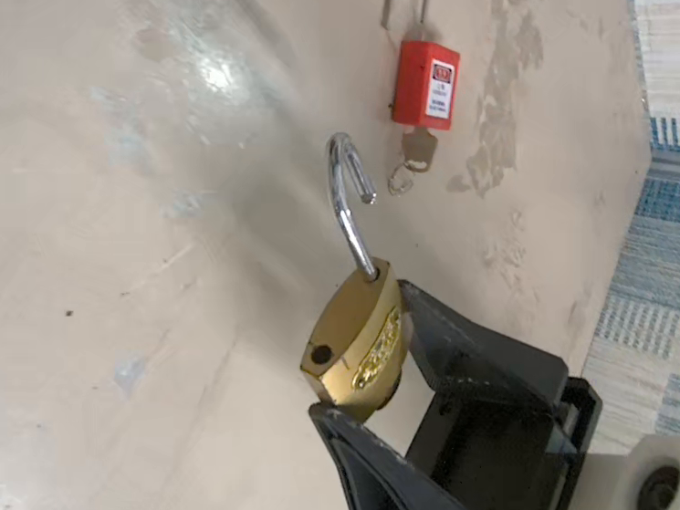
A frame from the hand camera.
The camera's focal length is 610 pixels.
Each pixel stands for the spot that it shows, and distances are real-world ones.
[request] Judging from the image, how far is the point at x=628, y=480 from the point at x=108, y=75?
[reply] Approximately 22.2 cm.
[request] Estimate the real-world distance between the red padlock @ x=427, y=82 and the point at x=196, y=235.
[reply] Approximately 16.5 cm.
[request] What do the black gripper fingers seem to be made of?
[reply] They seem to be made of black plastic.
[request] depth from camera for the red padlock @ x=427, y=82
[reply] Approximately 35.4 cm.
[request] What's the z-distance of the point at x=196, y=235 from the camera?
[reply] Approximately 27.2 cm.
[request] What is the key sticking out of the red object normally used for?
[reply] It is normally used to lock or unlock something.
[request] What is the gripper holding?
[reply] A brass padlock with an open shackle
